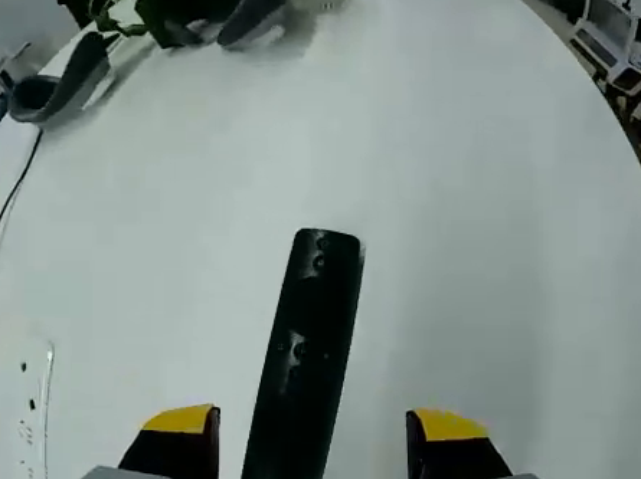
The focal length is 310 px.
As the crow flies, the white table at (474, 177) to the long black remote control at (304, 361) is 16.9 centimetres.
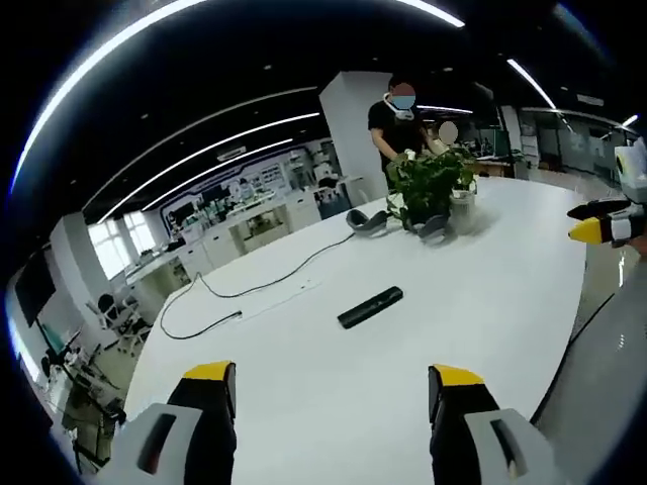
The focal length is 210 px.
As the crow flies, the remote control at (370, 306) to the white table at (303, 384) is 20.8 centimetres.
